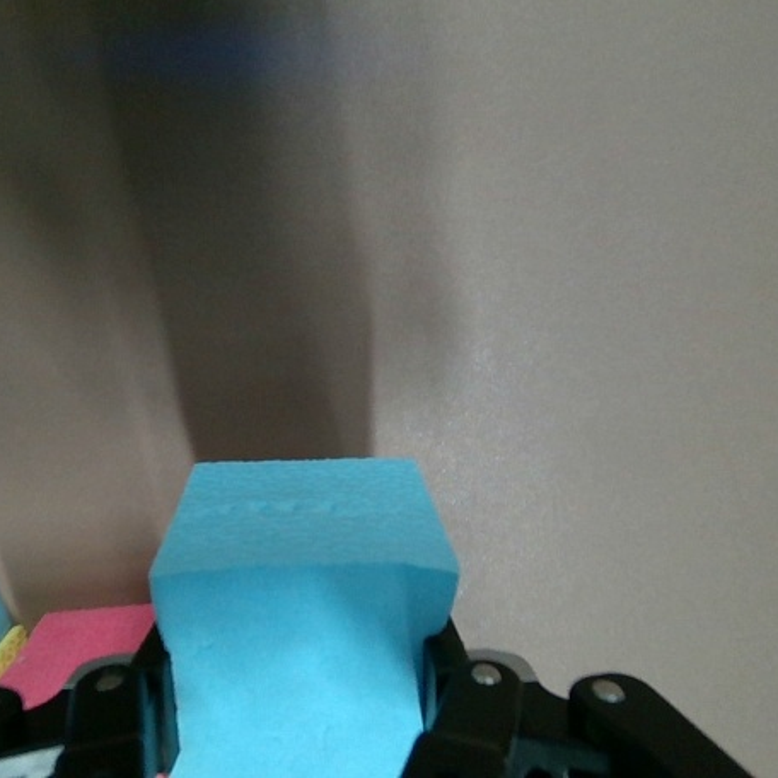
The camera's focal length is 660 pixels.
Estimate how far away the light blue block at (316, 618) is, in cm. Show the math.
Real size ~ 5.4 cm
Endpoints: (157, 618), (446, 618)
Size in pixels = 446 - 157 = 289 px
Depth = focal length * real size / size in pixels = 660 * 5.4 / 289 = 12.3 cm
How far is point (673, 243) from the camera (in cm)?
21.2
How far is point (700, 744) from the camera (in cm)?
9.4
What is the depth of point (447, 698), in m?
0.107
